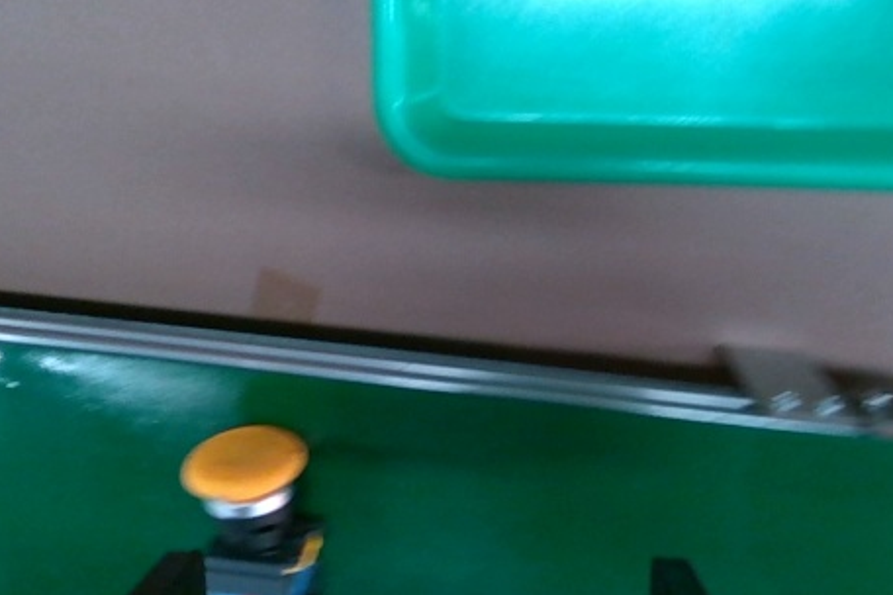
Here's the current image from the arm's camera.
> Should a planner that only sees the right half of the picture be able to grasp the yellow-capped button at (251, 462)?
no
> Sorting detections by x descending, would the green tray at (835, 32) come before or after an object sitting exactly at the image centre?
before
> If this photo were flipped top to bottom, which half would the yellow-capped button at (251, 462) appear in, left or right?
left
